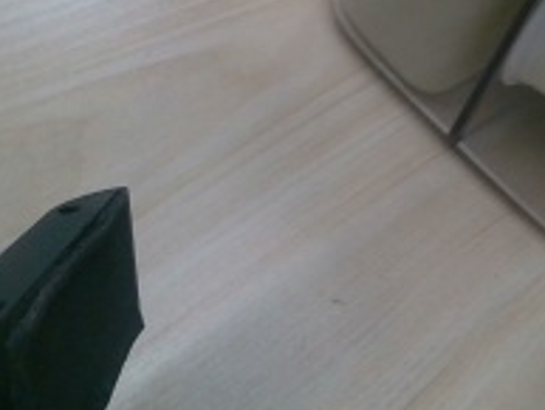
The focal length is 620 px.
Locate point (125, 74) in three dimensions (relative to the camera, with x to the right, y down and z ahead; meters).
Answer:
(-0.042, -0.038, 0.178)

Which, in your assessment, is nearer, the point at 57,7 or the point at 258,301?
the point at 258,301

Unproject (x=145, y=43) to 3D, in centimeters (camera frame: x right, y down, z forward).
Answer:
(-3.8, -4.9, 18.5)

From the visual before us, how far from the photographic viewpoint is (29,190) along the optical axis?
0.156 m

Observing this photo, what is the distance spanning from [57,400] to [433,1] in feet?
0.423

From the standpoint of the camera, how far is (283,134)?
0.175 meters

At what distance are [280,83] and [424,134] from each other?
0.046 m

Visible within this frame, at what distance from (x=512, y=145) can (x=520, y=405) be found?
0.073 m

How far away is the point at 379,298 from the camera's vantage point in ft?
0.500

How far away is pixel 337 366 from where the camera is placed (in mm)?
142

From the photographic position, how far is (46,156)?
161mm

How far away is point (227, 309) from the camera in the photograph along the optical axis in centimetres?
14.6

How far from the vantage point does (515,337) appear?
151 mm

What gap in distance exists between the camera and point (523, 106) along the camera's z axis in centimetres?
18.1

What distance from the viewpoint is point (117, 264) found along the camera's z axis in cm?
9.2

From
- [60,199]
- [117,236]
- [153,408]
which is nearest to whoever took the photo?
[117,236]

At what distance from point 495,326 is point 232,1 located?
0.129m

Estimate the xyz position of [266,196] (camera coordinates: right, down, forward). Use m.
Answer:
(-0.001, -0.002, 0.163)

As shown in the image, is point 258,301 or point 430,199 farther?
point 430,199

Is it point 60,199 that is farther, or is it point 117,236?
point 60,199

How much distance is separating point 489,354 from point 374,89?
8.5 cm

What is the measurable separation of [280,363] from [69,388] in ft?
0.231

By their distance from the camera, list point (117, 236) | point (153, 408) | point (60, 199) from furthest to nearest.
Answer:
point (60, 199), point (153, 408), point (117, 236)
